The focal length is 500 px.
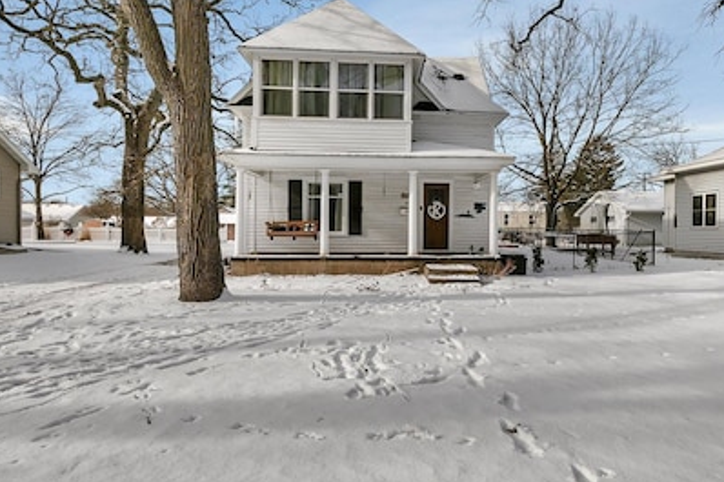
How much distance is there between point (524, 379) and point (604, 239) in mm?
14263

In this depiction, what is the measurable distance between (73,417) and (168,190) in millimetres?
29835

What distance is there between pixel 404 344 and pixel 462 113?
10686 mm

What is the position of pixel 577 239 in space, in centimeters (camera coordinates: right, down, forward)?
(759, -6, 1676)

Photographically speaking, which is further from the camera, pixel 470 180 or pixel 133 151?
pixel 133 151

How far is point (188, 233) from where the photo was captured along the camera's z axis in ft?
26.6

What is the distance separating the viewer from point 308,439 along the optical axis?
291 centimetres

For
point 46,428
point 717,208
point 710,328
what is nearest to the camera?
point 46,428

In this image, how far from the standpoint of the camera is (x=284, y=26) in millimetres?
13557

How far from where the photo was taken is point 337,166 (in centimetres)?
1232

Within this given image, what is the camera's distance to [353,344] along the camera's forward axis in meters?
5.18

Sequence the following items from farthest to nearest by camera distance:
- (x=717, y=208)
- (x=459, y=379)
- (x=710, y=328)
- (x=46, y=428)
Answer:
(x=717, y=208), (x=710, y=328), (x=459, y=379), (x=46, y=428)

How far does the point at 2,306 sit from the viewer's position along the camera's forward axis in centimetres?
820

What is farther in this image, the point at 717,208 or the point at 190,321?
the point at 717,208

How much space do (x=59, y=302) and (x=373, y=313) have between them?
5.00 metres

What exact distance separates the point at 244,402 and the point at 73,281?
9.85 m

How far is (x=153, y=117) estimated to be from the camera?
20.4 metres

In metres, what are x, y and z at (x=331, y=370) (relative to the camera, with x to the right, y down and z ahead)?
(-0.23, 1.09, 4.28)

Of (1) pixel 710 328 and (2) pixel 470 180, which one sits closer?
(1) pixel 710 328

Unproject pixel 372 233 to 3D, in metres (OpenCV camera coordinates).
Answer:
(0.34, -0.20, 13.96)

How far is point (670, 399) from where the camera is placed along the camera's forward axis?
3309 millimetres

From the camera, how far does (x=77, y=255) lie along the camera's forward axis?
19388 millimetres

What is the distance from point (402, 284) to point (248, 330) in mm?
4902
